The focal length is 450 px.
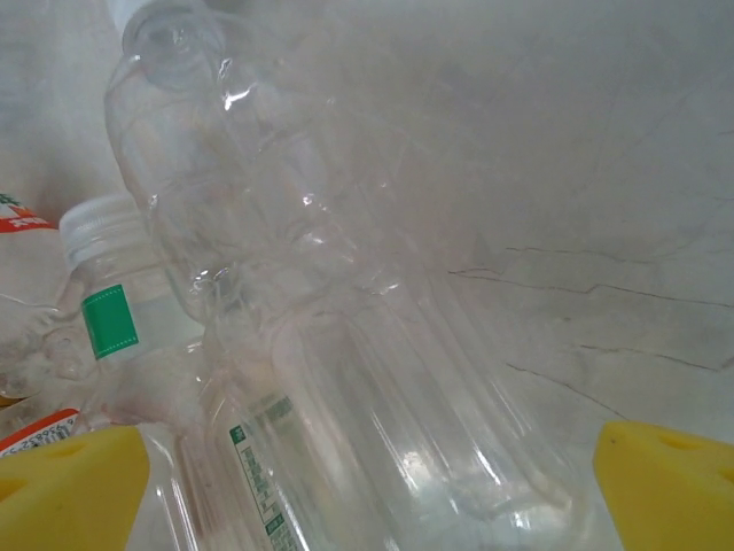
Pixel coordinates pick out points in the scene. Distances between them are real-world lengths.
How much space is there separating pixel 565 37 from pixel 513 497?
131mm

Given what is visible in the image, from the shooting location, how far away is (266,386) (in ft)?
0.555

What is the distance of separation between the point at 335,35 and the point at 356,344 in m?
0.103

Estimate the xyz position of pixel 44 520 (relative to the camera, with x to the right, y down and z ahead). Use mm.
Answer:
(-47, 36, 66)

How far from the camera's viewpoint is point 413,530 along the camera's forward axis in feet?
0.486

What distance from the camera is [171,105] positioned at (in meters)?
0.180

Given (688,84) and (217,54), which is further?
(217,54)

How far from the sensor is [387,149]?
14.3 centimetres

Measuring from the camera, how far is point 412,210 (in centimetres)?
14.1

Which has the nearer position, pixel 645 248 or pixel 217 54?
pixel 645 248

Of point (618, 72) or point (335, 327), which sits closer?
point (618, 72)

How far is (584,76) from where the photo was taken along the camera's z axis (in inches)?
4.64

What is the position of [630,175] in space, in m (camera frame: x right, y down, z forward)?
(0.069, -0.026, 0.115)

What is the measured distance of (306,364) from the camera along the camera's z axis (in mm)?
161

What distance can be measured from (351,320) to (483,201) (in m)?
0.058

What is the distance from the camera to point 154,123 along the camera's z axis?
18.5 cm

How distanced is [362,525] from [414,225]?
105mm

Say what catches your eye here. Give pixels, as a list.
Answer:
- clear bottle (344, 344)
